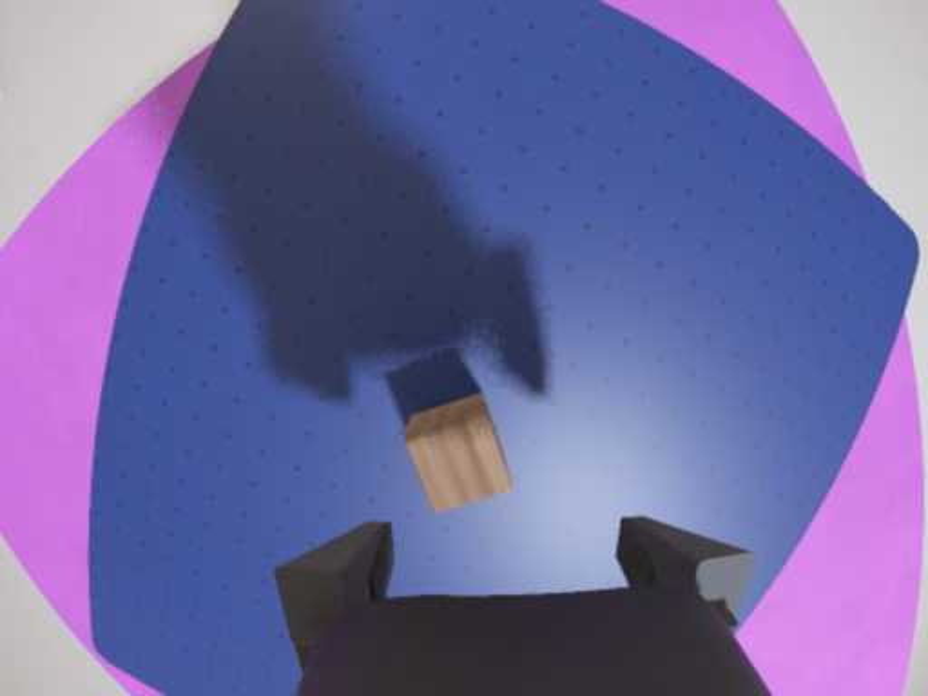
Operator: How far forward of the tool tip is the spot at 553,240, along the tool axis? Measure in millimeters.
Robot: approx. 59 mm
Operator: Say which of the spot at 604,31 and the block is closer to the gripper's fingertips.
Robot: the block
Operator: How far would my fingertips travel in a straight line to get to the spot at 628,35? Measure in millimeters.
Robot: approx. 194 mm
